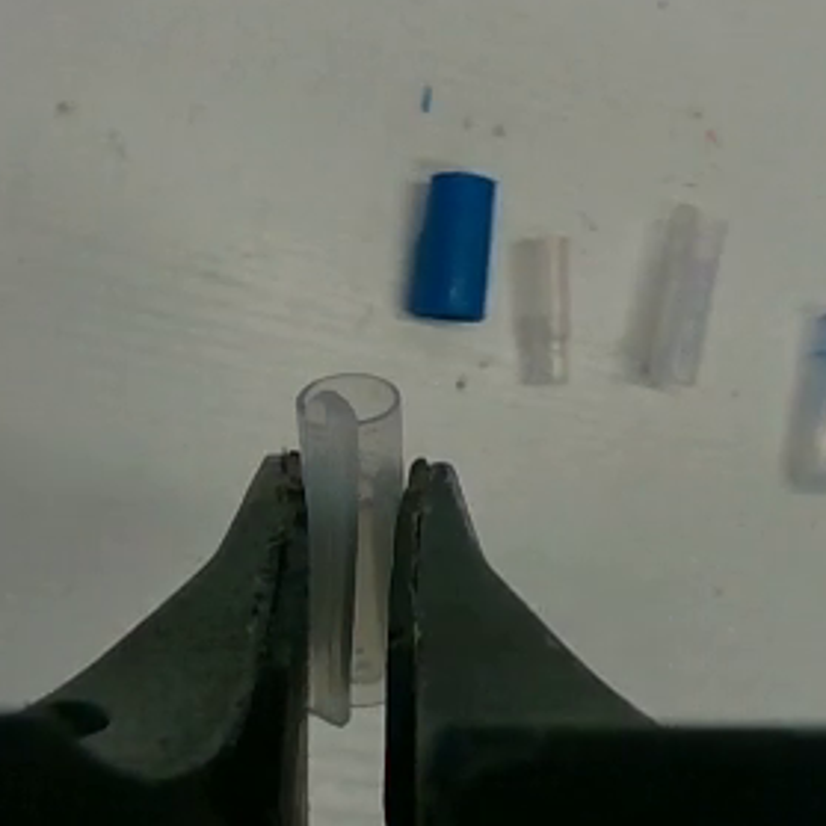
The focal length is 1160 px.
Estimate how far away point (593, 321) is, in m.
0.27
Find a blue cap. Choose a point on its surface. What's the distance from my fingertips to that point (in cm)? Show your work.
Where the fingertips would meet: at (386, 490), depth ≈ 14.8 cm
Blue cap: at (454, 232), depth ≈ 24.6 cm
Ahead = object depth - fingertip depth = 24.6 - 14.8 = 9.8 cm
Right of the fingertips ≈ 0.9 cm
Down from the fingertips ≈ -3.9 cm
Distance = √(ahead² + right² + down²) = √(9.8² + 0.9² + (-3.9)²) = 10.6 cm
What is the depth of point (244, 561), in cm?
11.2
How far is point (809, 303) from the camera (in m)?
0.29
